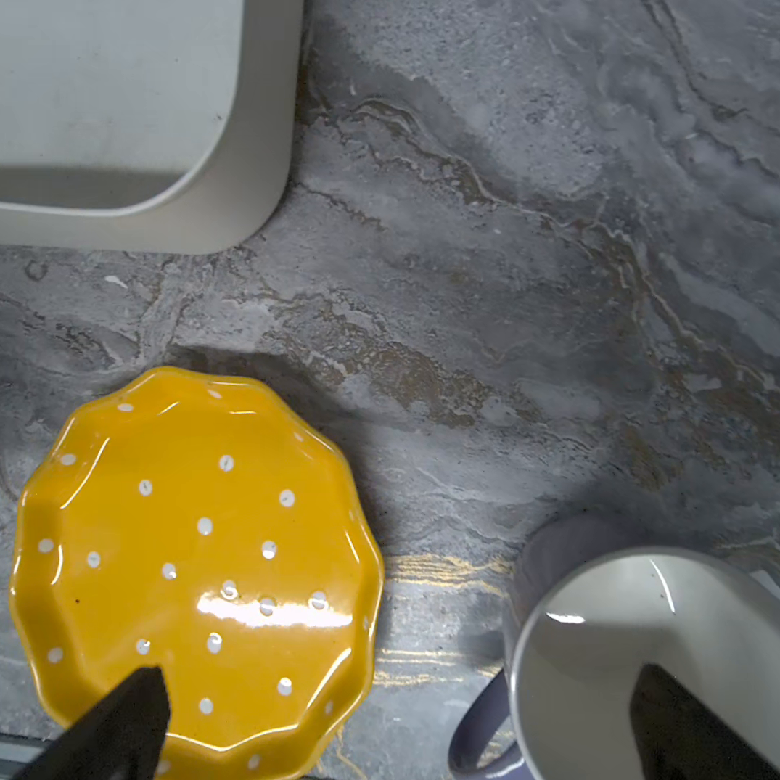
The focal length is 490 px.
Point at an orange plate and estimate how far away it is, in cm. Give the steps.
Position in the image: (198, 553)
Endpoints: (38, 468), (365, 695)
Apparent span = √((365 - 38)² + (695 - 468)²) = 398 px
Real span ≈ 19.6 cm
Depth = focal length · real span / apparent span = 490 · 19.6 / 398 = 24.1 cm
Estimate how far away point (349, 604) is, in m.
0.24
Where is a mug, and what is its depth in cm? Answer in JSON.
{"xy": [619, 605], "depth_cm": 22.7}
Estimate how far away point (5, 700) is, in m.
0.28
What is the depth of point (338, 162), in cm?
25.2
